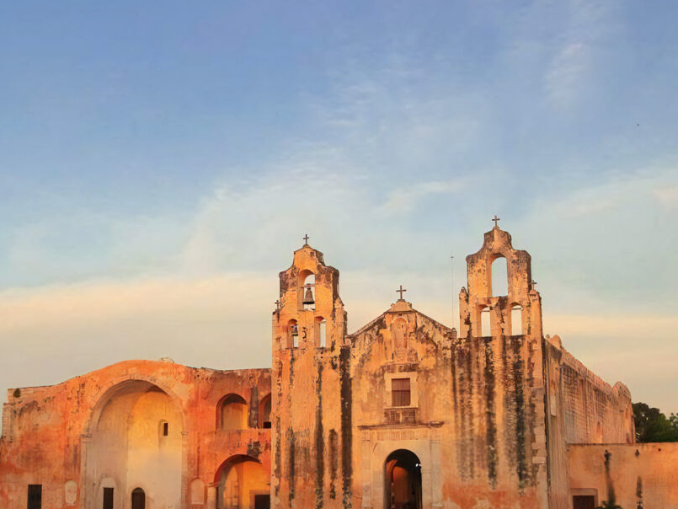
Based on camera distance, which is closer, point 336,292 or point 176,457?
point 336,292

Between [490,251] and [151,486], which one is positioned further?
[151,486]

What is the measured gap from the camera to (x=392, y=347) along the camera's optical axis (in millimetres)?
29799

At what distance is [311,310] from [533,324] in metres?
7.30

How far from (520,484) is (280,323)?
9326mm

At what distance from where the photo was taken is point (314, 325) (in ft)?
102

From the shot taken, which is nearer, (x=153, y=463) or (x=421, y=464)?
(x=421, y=464)

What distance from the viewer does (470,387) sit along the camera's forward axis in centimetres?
2871

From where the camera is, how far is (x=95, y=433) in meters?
35.9

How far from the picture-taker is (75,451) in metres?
35.2

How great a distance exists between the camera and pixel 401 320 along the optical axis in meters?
29.9

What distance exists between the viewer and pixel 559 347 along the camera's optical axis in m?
32.6

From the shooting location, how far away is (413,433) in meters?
29.0

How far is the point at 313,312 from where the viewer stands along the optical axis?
31314 millimetres

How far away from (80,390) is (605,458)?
1923 centimetres

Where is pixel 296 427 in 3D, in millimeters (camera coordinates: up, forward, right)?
(-5555, 30271, -1380)

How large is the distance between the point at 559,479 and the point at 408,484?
7060 mm

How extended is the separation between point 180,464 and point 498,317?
15143 millimetres

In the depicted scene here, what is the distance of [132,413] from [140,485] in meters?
2.90

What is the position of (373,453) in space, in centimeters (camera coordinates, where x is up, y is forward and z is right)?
(-617, 2935, 106)

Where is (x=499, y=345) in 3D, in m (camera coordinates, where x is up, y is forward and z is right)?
(-2.72, 28.60, 4.81)
